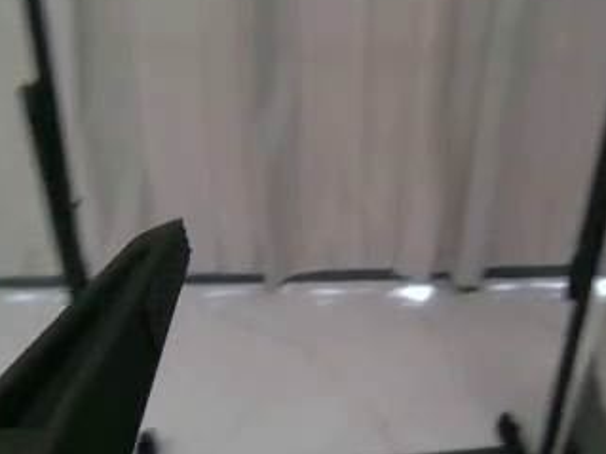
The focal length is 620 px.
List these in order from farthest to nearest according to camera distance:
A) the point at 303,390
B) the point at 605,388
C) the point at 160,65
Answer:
the point at 160,65, the point at 303,390, the point at 605,388

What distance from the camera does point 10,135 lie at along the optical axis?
156.5 centimetres

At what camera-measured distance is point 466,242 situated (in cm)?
165.7

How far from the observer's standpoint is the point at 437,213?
1.660 m

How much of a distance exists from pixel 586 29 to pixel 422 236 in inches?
27.09

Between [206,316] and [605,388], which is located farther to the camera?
[206,316]

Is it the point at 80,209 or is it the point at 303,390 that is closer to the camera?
the point at 303,390

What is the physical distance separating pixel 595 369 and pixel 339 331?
2.427 ft

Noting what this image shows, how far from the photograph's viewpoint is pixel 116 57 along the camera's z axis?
1512mm

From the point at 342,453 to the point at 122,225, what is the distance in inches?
33.28

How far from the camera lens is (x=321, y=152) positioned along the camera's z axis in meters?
1.647

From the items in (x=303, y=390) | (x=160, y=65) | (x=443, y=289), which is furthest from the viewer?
(x=443, y=289)

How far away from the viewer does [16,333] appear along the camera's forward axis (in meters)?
1.544

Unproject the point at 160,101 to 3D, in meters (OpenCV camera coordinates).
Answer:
(-0.338, -0.303, 1.564)

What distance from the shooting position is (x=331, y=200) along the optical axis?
170.0 centimetres

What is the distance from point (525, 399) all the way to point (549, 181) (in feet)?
2.216

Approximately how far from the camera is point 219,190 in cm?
166.4

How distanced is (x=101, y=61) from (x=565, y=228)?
4.338 feet

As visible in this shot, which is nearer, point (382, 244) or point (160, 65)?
point (160, 65)

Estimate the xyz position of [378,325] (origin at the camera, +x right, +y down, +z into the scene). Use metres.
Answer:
(0.203, 0.258, 1.576)

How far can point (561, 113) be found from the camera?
1.619m

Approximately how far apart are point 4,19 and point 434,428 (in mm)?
1291

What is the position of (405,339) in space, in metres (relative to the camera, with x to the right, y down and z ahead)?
(0.264, 0.284, 1.526)
